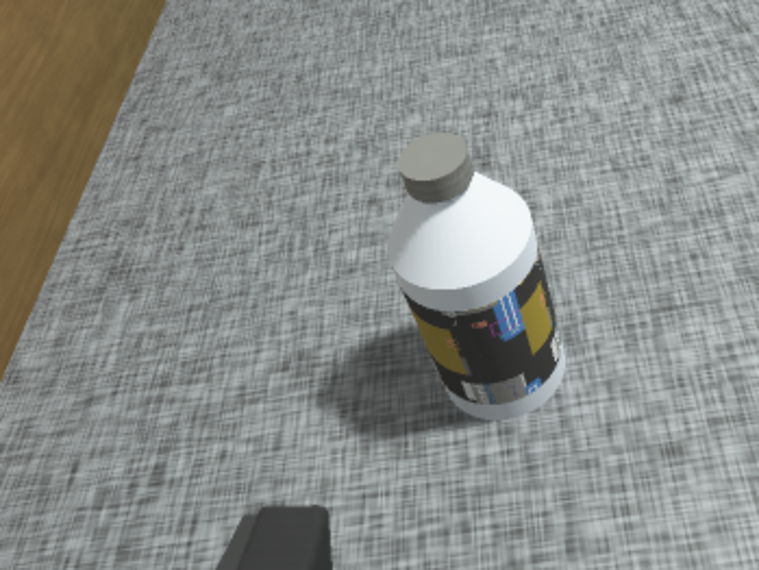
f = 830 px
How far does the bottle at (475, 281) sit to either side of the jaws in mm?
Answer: 19 millimeters left
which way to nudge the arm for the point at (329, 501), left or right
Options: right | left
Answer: left
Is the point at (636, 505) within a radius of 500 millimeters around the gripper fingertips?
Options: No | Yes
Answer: Yes
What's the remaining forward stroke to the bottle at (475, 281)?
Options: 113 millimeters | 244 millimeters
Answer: 244 millimeters
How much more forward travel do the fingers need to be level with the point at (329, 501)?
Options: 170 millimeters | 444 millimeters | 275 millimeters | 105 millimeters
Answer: 275 millimeters
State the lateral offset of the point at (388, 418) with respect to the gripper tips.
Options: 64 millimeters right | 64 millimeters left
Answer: 64 millimeters left
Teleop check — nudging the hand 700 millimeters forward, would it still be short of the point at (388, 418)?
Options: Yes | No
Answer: No
